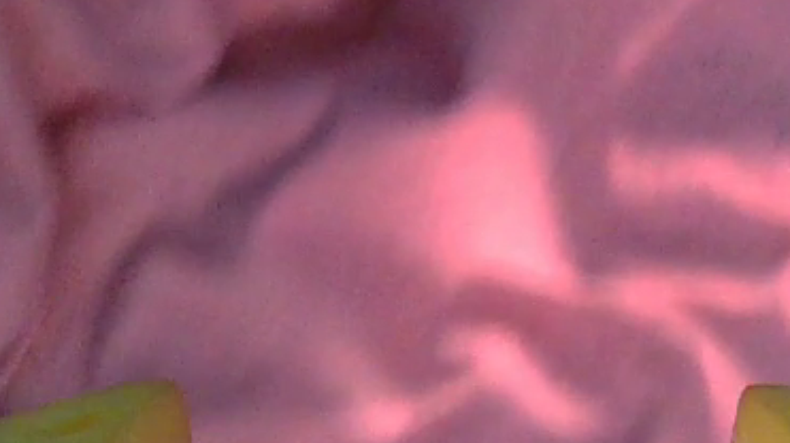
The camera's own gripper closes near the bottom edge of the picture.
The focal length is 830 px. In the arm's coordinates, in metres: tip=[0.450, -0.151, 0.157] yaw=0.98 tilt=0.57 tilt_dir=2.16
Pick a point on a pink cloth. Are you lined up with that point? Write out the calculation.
Pink cloth: pixel (469, 45)
Spot straight below the gripper: (341, 272)
Offset right in the image ≈ 0.035 m
Offset up in the image ≈ 0.063 m
Image right, in the arm's axes = (cos(yaw), sin(yaw)) = (cos(0.98), sin(0.98)) = (0.557, 0.830)
Image up, in the arm's axes = (-sin(yaw), cos(yaw)) = (-0.830, 0.557)
Move = offset right × image right + offset up × image up = 0.035 × (0.557, 0.830) + 0.063 × (-0.830, 0.557) = (-0.033, 0.064) m
Target = tip + move = (0.450, -0.151) + (-0.033, 0.064) = (0.417, -0.087) m
Length of the move = √((-0.033)² + 0.064²) = 0.072 m
Lined up (within 0.02 m)? 0.072 ≥ 0.02, so no
